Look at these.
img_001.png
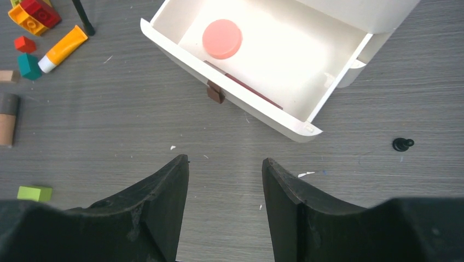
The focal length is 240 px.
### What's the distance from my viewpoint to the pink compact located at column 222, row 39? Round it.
0.34 meters

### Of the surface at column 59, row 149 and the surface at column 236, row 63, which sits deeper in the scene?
the surface at column 59, row 149

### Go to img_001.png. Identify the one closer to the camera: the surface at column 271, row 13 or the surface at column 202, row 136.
the surface at column 271, row 13

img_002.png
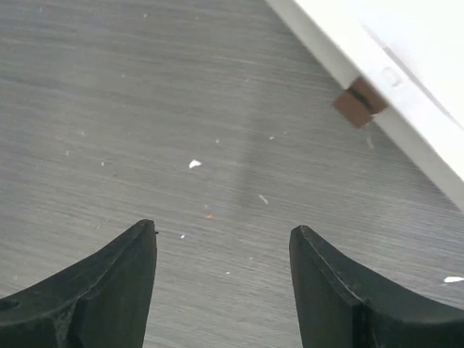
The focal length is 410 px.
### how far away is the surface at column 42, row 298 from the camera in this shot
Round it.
0.08 meters

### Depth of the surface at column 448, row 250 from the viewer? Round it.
0.32 meters

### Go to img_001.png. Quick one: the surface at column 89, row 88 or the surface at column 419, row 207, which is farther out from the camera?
the surface at column 89, row 88

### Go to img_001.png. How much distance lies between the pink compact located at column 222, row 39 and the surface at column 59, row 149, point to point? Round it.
0.40 meters

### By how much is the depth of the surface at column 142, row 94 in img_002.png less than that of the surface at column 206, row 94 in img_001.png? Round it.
0.09 meters

